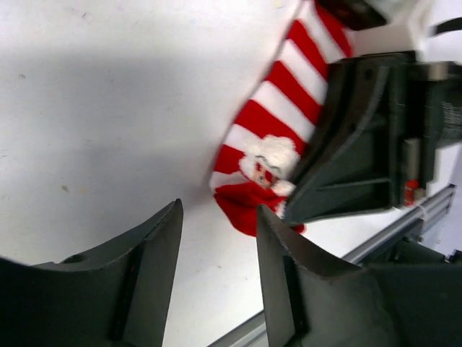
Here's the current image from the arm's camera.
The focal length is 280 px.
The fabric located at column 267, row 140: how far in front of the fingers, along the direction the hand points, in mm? 61 mm
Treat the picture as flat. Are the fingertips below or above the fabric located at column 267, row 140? below
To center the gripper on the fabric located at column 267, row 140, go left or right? right
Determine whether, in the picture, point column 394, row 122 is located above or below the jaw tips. above
